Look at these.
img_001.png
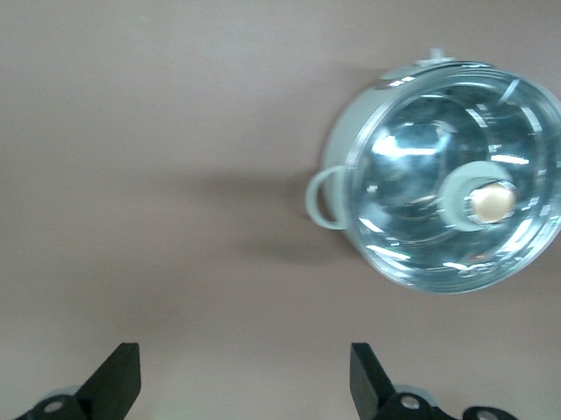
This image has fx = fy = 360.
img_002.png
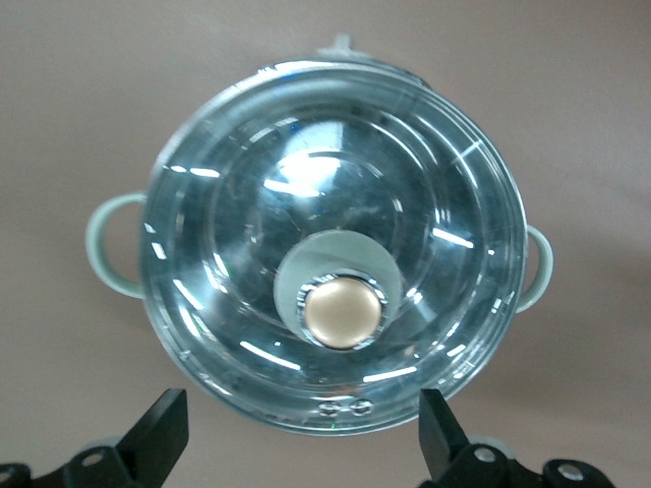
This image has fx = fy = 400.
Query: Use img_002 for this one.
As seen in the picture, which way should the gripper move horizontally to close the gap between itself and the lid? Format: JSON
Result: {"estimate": "left"}
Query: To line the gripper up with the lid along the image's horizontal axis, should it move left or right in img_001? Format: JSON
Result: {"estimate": "right"}
